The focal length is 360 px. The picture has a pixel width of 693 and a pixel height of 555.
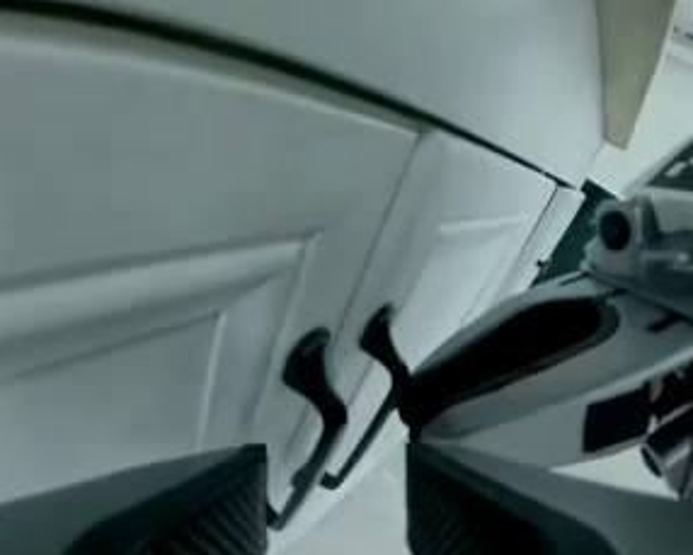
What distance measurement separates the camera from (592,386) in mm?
94

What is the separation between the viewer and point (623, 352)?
0.323 feet

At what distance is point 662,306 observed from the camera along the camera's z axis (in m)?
0.107

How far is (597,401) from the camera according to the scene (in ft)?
0.306

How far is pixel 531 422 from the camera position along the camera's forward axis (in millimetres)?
99

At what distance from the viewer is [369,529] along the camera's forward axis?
0.615 meters
